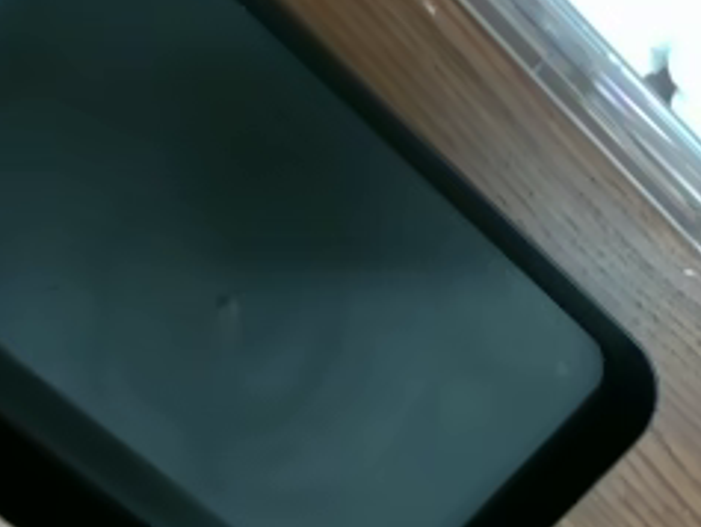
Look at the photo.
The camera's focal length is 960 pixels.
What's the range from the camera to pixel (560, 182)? That's 14 in.
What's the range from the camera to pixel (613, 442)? That's 14 in.
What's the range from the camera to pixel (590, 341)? That's 14 in.
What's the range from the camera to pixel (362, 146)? That's 14 in.
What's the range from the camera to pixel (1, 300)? That's 14 in.
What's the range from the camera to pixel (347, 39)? That's 14 in.
